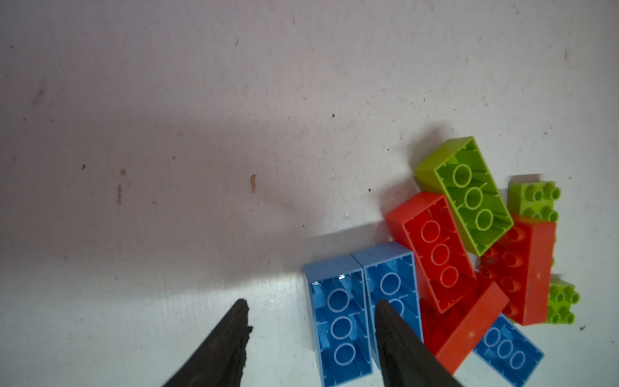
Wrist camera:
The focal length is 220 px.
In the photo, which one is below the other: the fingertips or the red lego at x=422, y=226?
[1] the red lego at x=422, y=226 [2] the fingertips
2
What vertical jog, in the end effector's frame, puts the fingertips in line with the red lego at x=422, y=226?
up 1.2 cm
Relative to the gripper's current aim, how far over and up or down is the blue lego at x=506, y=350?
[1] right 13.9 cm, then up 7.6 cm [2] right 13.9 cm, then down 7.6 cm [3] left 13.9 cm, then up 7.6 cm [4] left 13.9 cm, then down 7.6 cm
2
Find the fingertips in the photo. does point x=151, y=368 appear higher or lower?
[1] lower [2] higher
1
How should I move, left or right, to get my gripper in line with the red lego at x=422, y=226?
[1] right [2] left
1
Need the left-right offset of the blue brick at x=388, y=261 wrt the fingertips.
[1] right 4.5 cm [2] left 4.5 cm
1
